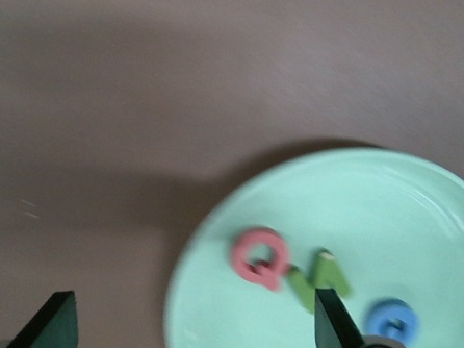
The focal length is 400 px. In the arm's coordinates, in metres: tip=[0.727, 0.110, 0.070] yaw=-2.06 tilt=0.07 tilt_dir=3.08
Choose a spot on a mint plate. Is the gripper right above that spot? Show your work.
Mint plate: pixel (454, 200)
Going straight down, the gripper lands at: (197, 244)
Offset right in the image ≈ 0.143 m
Offset up in the image ≈ 0.019 m
Image right, in the arm's axes = (cos(yaw), sin(yaw)) = (cos(-2.06), sin(-2.06)) = (-0.470, -0.883)
Image up, in the arm's axes = (-sin(yaw), cos(yaw)) = (0.883, -0.470)
Move = offset right × image right + offset up × image up = 0.143 × (-0.470, -0.883) + 0.019 × (0.883, -0.470) = (-0.050, -0.135) m
New position = tip + move = (0.727, 0.110) + (-0.050, -0.135) = (0.677, -0.025) m
Length of the move = √((-0.050)² + (-0.135)²) = 0.144 m
Lined up (within 0.02 m)? 0.144 ≥ 0.02, so no
